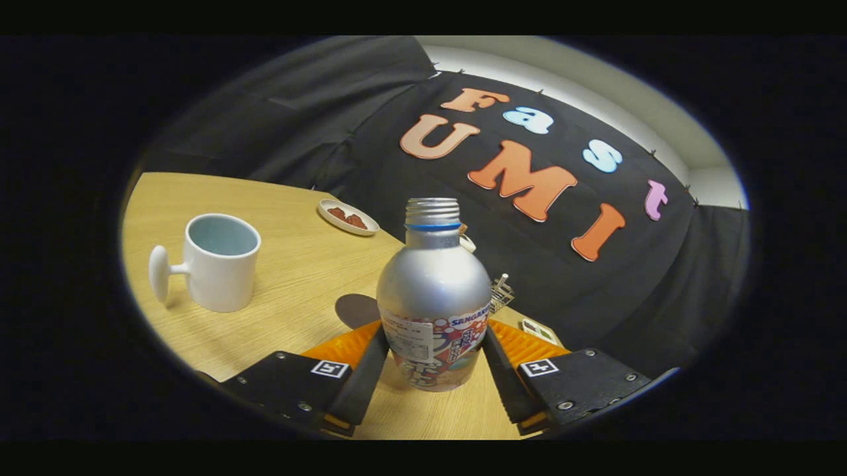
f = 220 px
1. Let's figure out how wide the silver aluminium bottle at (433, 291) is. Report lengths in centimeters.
6.0 centimeters.
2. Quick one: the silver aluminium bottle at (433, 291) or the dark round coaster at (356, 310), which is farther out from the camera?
The dark round coaster.
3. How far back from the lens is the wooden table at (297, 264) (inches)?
12.1 inches.
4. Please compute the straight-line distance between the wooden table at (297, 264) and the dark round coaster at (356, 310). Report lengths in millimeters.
132 millimeters.
